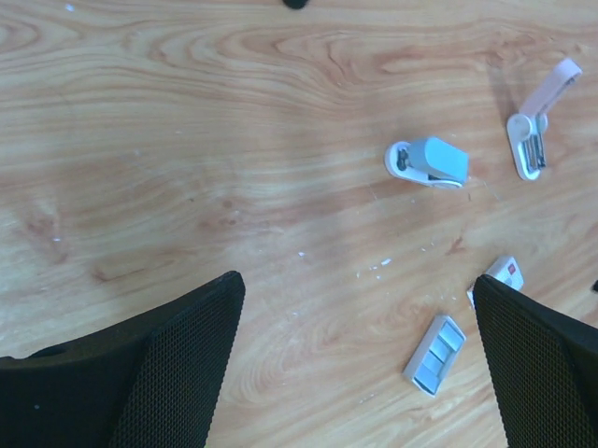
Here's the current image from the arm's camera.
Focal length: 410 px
Question: For the next grasp on the pink stapler near 528,123, shift left or shift right? Reply in plain English.
Answer: Looks like right.

Question: What is the remaining forward travel for the fingers to reach the pink stapler near 528,123? No need to be exact. Reply in plain English.
Answer: 9 inches.

